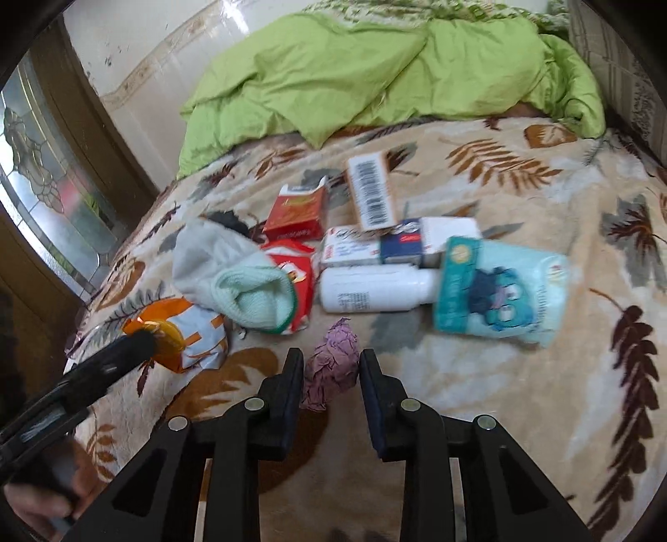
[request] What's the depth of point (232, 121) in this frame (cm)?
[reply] about 43.6 cm
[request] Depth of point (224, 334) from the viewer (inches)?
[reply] about 6.7 in
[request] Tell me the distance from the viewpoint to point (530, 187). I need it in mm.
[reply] about 189 mm
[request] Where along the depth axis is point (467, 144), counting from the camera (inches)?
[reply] about 10.8 in
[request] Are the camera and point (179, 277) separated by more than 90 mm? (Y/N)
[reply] Y
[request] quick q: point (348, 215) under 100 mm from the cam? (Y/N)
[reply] N
